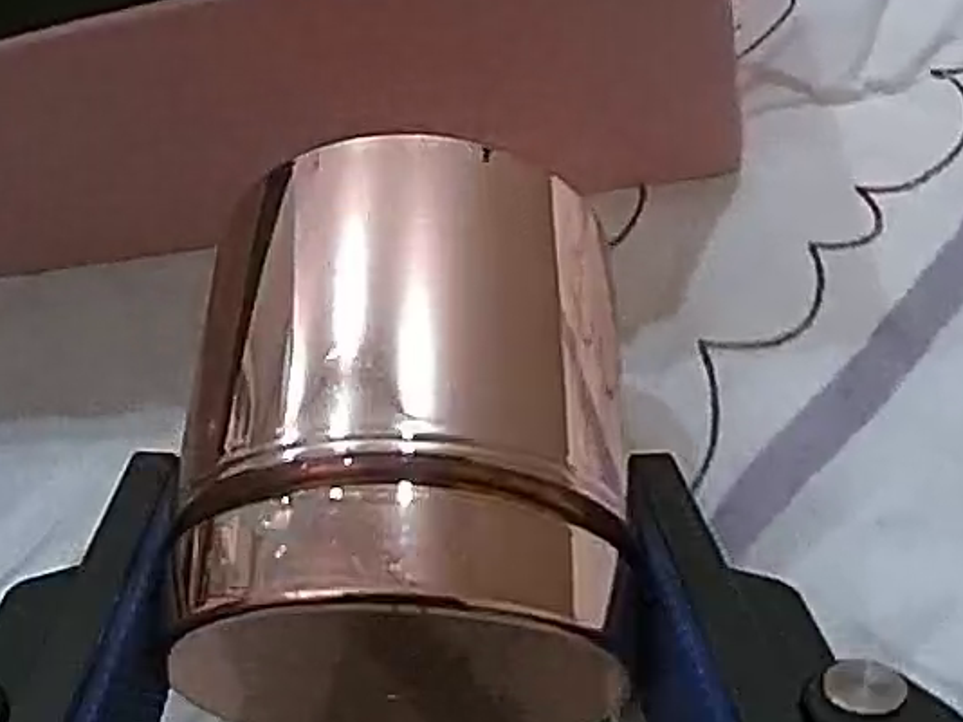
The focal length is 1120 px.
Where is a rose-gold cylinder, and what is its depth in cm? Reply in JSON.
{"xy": [401, 513], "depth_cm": 8.8}
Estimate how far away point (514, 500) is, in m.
0.089
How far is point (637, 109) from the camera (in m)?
0.147
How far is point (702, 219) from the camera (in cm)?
15.1
